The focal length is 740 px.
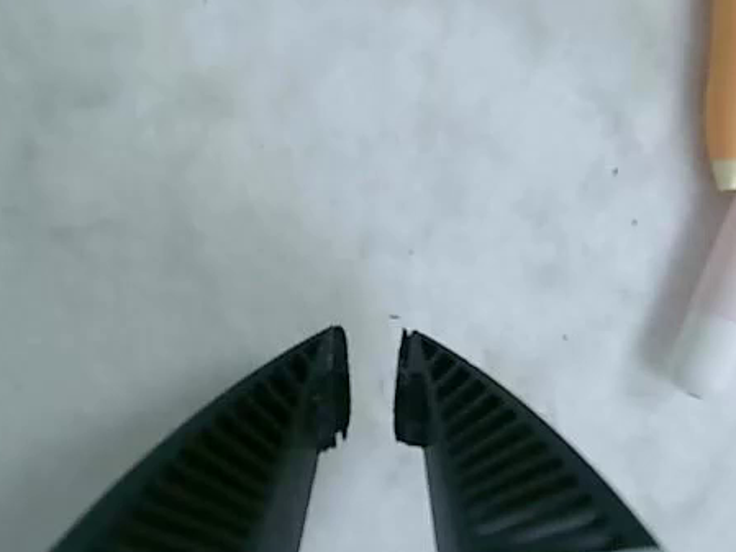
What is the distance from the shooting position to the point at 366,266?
168 mm

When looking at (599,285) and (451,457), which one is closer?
(451,457)

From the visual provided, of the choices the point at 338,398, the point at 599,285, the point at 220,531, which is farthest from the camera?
the point at 599,285

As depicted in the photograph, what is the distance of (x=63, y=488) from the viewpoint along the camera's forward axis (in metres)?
0.16

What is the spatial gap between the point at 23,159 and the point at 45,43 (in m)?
0.03

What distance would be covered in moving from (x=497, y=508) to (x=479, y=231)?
0.299 ft

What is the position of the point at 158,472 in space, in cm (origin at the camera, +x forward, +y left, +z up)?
(9.5, 2.6, -2.5)

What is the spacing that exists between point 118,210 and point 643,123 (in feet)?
0.41

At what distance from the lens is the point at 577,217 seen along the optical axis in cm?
17.4

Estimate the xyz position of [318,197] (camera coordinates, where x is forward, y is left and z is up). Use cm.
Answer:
(16.7, 1.1, 1.8)

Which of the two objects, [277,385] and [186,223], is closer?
[277,385]

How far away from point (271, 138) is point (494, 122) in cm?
5.2

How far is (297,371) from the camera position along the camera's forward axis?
0.407 feet

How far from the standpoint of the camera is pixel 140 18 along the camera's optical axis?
165 millimetres

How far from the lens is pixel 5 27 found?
0.16 meters

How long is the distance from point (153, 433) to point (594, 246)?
10.9 centimetres

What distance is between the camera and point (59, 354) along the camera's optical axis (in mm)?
159

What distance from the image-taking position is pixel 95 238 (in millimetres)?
161

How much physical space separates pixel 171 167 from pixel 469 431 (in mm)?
95

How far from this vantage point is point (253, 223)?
0.17 m

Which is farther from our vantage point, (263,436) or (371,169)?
(371,169)

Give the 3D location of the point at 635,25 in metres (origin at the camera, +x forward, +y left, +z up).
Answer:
(0.178, -0.065, 0.061)

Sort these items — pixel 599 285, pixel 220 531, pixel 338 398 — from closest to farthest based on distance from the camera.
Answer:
pixel 220 531 < pixel 338 398 < pixel 599 285
